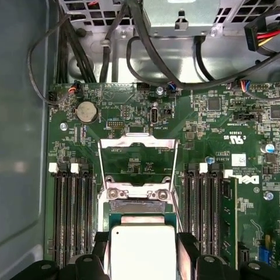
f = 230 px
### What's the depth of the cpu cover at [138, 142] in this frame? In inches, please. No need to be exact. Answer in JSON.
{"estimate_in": 9}

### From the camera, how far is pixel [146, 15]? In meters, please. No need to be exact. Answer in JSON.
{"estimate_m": 0.15}

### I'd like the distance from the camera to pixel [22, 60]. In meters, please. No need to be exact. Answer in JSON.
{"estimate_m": 0.18}

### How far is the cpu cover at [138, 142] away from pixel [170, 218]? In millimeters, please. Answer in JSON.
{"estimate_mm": 90}

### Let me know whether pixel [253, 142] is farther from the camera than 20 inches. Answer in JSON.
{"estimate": false}

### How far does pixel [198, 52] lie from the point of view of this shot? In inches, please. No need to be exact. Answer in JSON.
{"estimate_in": 9}

